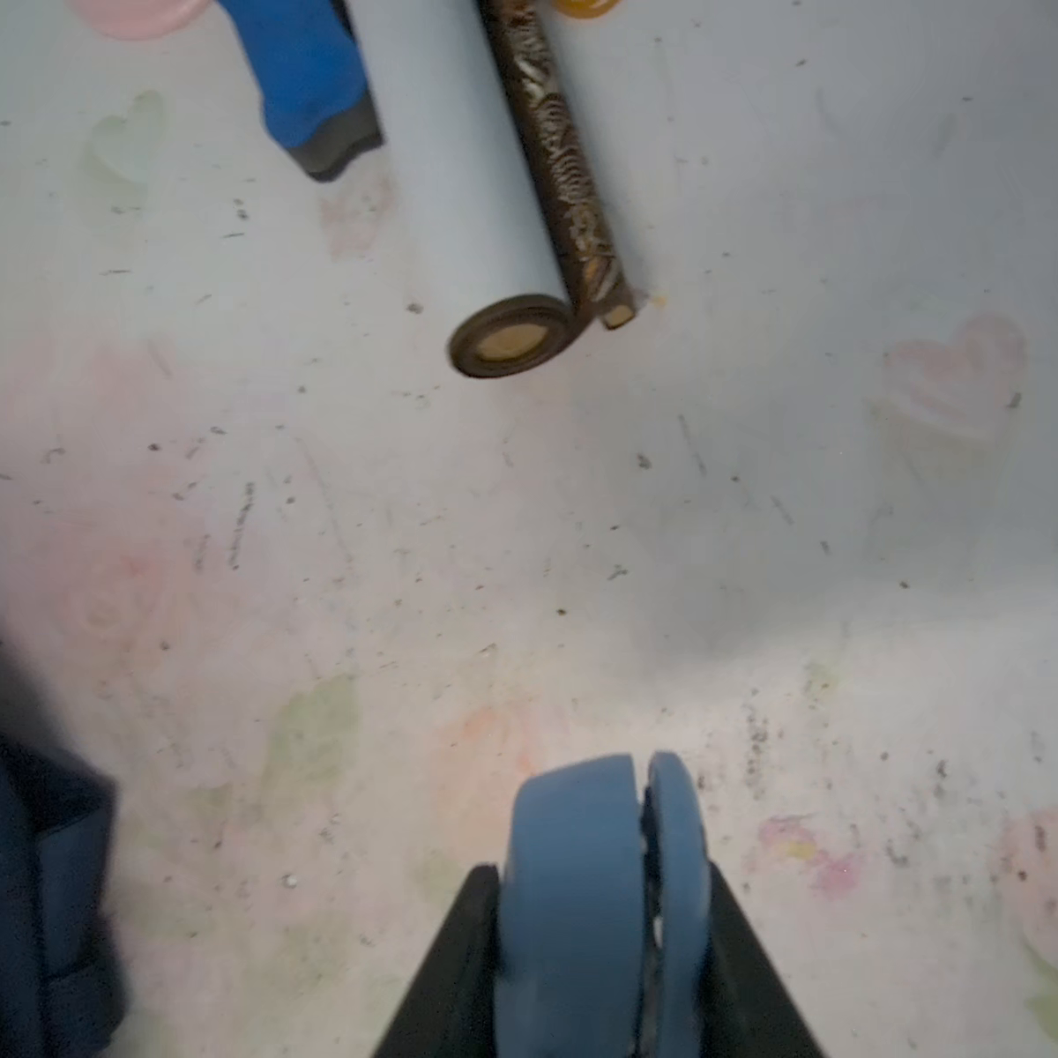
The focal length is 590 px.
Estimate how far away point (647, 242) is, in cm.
18.3
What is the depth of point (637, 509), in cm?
18.0
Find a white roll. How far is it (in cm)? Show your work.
Position in the image: (457, 156)
Opposite edges: (400, 195), (524, 157)
Span in the image = sqrt((524 - 400)^2 + (195 - 157)^2) = 130 px
True span ≈ 3.6 cm
Depth = focal length * true span / span in the image = 590 * 3.6 / 130 = 16.3 cm
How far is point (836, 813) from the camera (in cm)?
16.5
